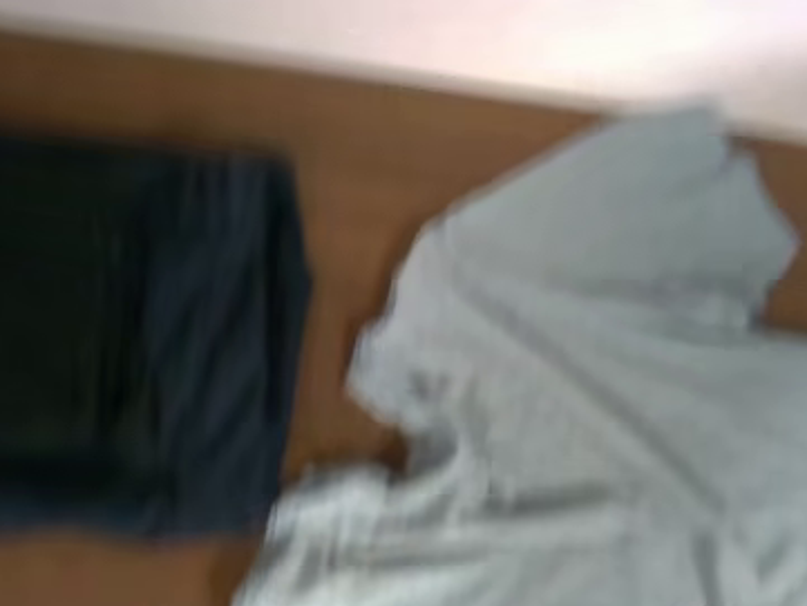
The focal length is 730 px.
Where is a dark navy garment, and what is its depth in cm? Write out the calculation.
Location: (41, 303)
Edges: (8, 526), (48, 141)
Apparent size = √((48 - 8)² + (526 - 141)²) = 387 px
True size ≈ 22.6 cm
Distance from the camera = focal length × true size / apparent size = 730 × 22.6 / 387 = 42.6 cm
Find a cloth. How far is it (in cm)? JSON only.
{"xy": [676, 459], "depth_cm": 48.8}
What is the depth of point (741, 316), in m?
0.514
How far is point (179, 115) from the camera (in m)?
0.487
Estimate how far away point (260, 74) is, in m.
0.500
